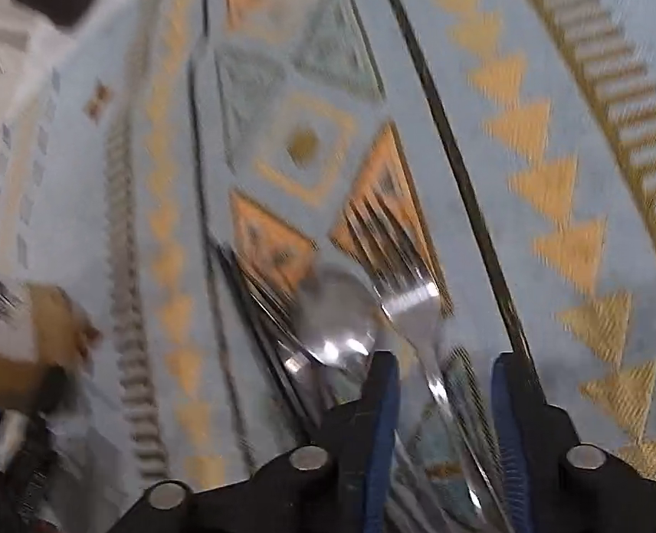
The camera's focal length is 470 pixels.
**What distance separates the surface at (369, 31) from the surface at (424, 302)?**
approx. 137 millimeters

**From the camera, how far is the surface at (424, 302)?**
approx. 177 millimeters

**How far does the surface at (369, 31) lie from the point of view of this shot?**
approx. 214 millimeters

**In this picture, how far from the camera is the surface at (551, 305)?**
approx. 153 millimeters

**Distance of the surface at (551, 305) relative to the surface at (479, 367)?**
approx. 35 millimeters

**From the camera, how far is the surface at (430, 5)?**
approx. 199 millimeters

